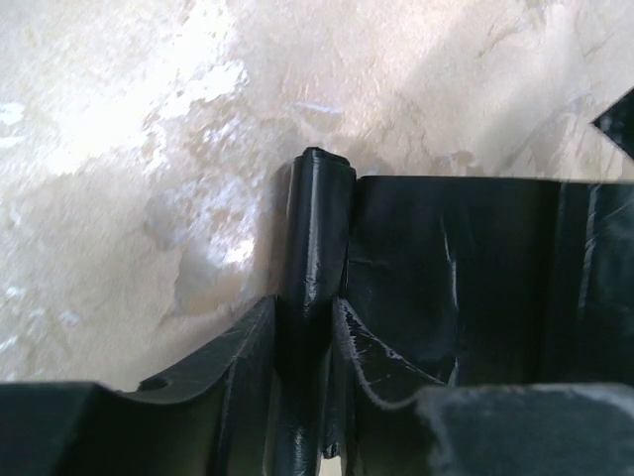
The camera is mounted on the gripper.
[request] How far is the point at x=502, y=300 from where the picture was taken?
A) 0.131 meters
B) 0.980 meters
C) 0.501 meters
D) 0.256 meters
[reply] A
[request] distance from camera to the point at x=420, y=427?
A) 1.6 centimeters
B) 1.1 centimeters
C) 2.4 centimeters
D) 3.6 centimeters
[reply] D
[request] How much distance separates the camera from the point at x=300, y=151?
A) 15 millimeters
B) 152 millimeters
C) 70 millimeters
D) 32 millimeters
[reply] B
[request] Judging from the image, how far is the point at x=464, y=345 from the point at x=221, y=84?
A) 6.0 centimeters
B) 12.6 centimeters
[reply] B
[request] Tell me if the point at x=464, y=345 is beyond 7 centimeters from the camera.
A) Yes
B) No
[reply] A
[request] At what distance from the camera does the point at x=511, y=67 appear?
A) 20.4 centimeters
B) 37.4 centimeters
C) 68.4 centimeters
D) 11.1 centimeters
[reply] A
